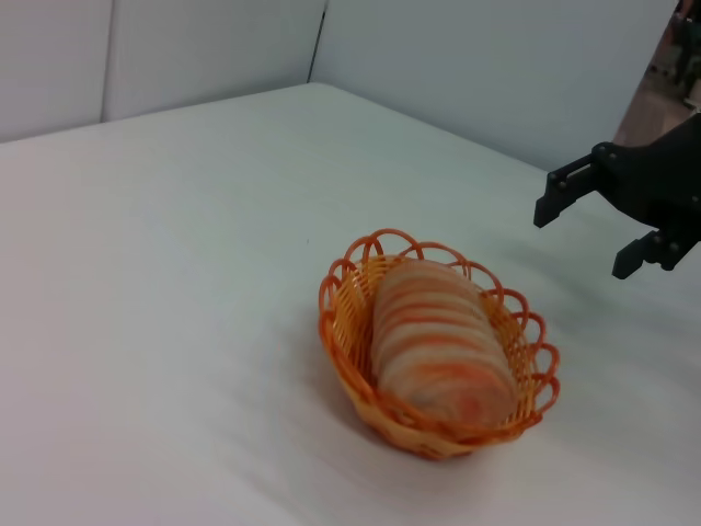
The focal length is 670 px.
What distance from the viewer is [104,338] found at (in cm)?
33.2

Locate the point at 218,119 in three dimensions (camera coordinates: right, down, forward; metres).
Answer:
(-0.121, -0.142, 0.651)

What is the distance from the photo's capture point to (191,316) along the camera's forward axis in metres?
0.37

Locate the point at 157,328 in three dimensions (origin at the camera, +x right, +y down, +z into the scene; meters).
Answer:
(-0.097, 0.033, 0.349)

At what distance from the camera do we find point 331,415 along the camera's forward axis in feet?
1.07

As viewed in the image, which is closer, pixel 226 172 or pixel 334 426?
pixel 334 426

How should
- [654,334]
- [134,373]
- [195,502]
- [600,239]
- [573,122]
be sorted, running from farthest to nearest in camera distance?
[573,122] > [600,239] > [654,334] > [134,373] > [195,502]

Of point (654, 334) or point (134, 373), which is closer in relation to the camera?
point (134, 373)

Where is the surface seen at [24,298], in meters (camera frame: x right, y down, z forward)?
(-0.162, 0.017, 0.342)

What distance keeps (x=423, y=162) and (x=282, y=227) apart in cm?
26.0

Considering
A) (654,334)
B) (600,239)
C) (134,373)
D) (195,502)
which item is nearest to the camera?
(195,502)

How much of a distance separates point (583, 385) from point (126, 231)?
0.30 metres

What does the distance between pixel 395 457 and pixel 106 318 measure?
16.2 cm

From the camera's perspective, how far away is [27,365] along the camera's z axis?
0.30 metres

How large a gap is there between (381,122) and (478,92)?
0.12 m

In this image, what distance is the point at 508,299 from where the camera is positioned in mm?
468

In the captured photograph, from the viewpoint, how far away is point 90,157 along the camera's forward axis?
50.4cm

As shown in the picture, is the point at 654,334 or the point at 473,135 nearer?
the point at 654,334

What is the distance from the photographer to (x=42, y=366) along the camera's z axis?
0.996ft

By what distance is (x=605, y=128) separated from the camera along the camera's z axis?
29.79 inches

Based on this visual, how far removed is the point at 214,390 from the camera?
320 mm

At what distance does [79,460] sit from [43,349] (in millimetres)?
72

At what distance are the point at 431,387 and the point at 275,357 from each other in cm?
9.3
